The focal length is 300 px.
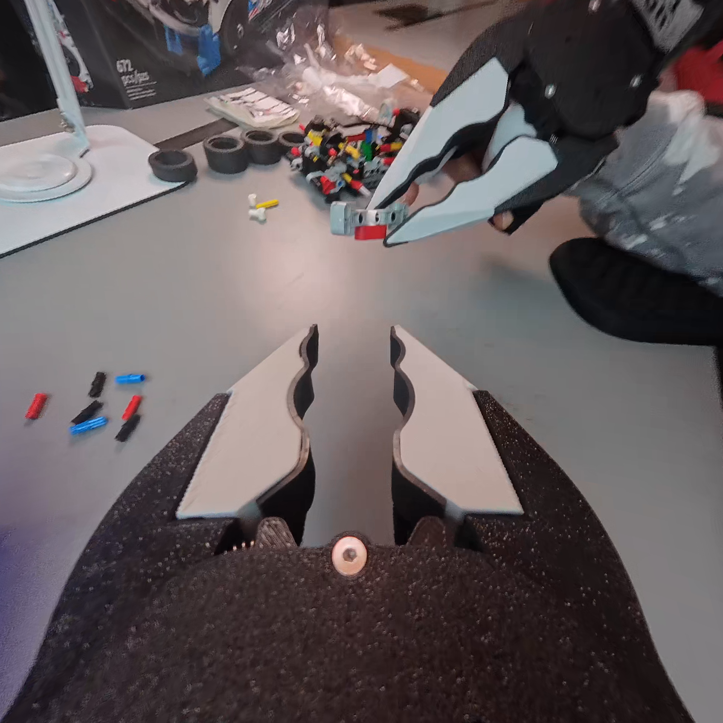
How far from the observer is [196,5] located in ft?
1.253

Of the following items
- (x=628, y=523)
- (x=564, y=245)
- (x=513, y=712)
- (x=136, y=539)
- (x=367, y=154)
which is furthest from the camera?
(x=367, y=154)

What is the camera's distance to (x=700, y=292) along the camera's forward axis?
27.8 cm

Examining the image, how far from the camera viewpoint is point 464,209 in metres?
0.175

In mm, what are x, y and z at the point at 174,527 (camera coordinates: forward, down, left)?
(59, 32, 37)

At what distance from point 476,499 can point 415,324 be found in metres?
0.194

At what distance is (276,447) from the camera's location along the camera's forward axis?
76 millimetres

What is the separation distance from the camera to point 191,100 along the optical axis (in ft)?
1.414

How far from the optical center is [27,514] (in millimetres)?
148

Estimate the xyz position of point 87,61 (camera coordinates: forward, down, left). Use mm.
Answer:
(353, -348, 319)

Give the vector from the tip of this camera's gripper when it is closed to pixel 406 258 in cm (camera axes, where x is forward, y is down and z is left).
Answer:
(14.0, -8.5, -4.3)

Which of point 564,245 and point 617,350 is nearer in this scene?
point 617,350

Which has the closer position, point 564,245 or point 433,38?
point 564,245

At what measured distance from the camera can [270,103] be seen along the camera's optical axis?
1.404 feet

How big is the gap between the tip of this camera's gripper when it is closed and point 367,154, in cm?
29.8

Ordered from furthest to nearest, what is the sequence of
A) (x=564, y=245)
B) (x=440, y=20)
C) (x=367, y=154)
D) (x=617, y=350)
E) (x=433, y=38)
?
1. (x=440, y=20)
2. (x=433, y=38)
3. (x=367, y=154)
4. (x=564, y=245)
5. (x=617, y=350)

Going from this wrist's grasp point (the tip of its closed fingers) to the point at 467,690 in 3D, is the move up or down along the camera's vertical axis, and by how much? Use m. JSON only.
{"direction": "down", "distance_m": 0.056}

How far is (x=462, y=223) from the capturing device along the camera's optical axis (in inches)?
7.07

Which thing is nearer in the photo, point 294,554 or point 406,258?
point 294,554

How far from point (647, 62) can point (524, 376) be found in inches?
7.24

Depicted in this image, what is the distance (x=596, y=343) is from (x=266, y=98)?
0.525 metres

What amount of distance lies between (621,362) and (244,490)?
0.303m

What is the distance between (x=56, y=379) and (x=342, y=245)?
23.4 cm

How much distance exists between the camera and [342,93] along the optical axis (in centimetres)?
42.9

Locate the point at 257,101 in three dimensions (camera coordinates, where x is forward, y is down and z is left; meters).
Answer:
(0.430, -0.368, 0.148)

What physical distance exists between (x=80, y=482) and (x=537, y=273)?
38.4 cm

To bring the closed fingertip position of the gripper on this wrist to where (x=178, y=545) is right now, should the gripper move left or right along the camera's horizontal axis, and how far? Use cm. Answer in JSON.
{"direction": "left", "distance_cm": 3.4}
